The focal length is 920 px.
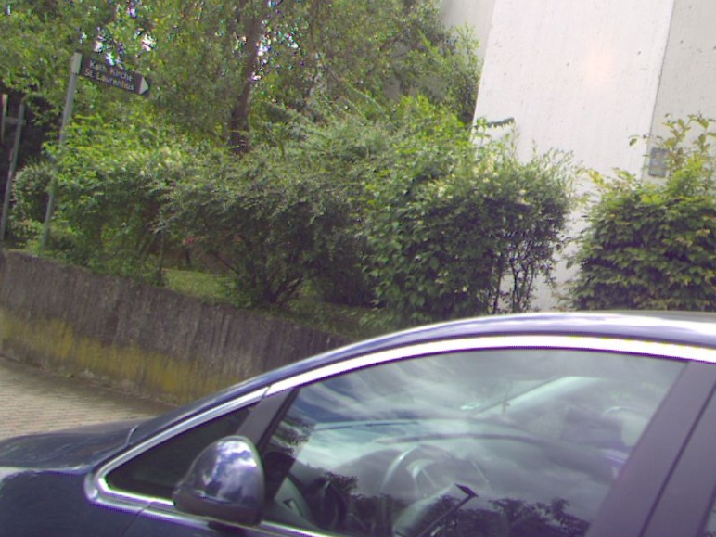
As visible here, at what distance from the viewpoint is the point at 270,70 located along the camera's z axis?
46.5 ft

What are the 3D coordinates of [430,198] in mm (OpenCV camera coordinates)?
(510, -472, 6413)

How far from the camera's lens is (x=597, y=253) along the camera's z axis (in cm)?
584

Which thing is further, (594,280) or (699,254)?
(594,280)

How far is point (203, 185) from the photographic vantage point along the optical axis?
830 centimetres

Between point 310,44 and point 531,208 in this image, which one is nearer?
point 531,208

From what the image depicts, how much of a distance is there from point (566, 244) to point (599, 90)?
141 centimetres

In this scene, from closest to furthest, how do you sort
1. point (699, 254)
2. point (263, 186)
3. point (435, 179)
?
point (699, 254) → point (435, 179) → point (263, 186)

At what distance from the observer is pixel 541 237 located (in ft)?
21.3

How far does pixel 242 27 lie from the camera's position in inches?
538

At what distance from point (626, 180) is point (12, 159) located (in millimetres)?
13480

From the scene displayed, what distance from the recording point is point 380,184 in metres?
7.65

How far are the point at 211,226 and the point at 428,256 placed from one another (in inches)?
97.4

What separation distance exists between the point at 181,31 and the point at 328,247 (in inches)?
240

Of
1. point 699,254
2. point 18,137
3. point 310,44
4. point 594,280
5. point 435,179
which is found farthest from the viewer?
point 18,137

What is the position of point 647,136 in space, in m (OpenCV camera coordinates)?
(2.22, -0.99, 6.84)

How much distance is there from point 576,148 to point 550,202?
63.7 inches

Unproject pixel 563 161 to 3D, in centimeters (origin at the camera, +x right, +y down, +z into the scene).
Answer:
(176, -89, 775)

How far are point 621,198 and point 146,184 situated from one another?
451 centimetres

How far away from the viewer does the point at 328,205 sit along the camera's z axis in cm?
728

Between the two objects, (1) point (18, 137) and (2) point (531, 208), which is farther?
(1) point (18, 137)

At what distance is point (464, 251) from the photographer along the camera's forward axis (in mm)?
6249

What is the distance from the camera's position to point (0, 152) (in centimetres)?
2066
